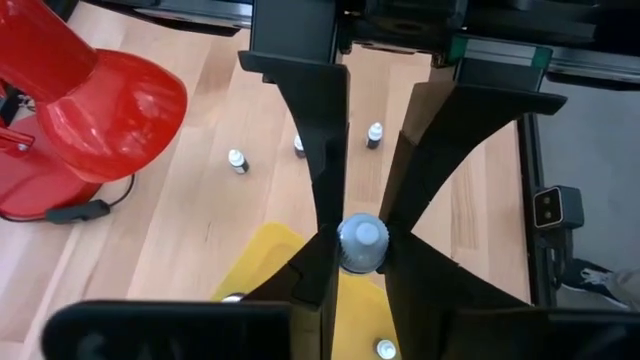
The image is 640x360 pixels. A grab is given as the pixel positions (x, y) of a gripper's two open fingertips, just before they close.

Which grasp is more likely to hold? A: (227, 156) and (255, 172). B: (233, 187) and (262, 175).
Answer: A

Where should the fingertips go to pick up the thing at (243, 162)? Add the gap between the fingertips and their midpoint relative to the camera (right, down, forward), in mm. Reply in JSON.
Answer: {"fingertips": [[226, 172], [253, 159]], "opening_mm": 39, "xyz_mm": [-108, -23, 422]}

